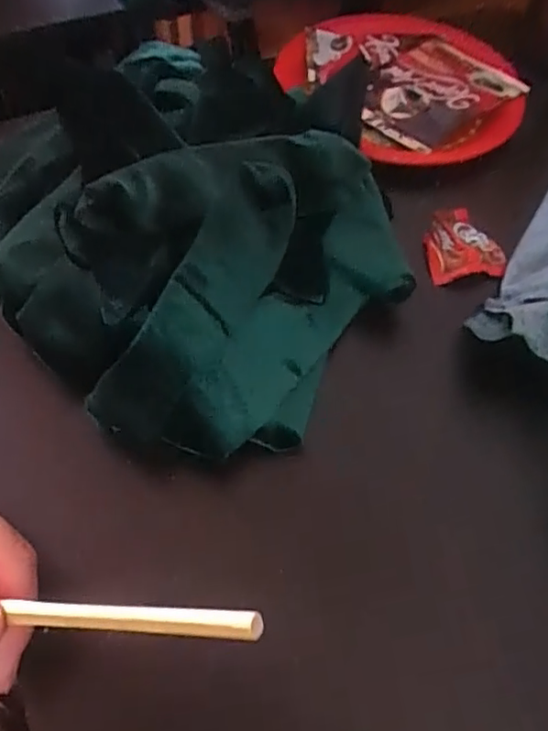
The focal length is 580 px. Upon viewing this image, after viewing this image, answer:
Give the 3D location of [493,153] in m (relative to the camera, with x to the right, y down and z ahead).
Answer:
(0.136, -0.132, 0.361)

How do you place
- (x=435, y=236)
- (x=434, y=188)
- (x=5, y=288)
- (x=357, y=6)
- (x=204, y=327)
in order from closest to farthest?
1. (x=204, y=327)
2. (x=5, y=288)
3. (x=435, y=236)
4. (x=434, y=188)
5. (x=357, y=6)

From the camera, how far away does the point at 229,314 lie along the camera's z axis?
265 millimetres

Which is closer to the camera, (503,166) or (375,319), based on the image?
(375,319)

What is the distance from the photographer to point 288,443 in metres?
0.264

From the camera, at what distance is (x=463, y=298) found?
0.309 metres

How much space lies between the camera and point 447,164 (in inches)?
14.03

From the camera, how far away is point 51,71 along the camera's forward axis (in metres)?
0.457

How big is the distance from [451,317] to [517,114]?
152 millimetres

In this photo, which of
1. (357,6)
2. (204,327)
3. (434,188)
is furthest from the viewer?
(357,6)

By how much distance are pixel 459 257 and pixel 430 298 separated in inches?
1.14

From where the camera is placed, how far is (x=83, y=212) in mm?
269

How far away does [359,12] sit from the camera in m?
0.418

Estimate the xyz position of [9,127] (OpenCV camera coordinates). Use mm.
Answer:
(-163, -146, 358)

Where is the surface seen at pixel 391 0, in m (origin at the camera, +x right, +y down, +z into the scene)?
(0.088, -0.274, 0.437)

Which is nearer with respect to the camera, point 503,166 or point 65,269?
point 65,269

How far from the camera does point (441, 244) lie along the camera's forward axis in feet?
1.026

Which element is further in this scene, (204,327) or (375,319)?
(375,319)

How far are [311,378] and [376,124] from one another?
198mm

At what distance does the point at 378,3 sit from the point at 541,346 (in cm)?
30.6

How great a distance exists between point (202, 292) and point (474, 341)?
14.2cm

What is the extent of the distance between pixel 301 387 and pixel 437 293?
0.323ft

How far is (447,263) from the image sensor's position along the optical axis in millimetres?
310
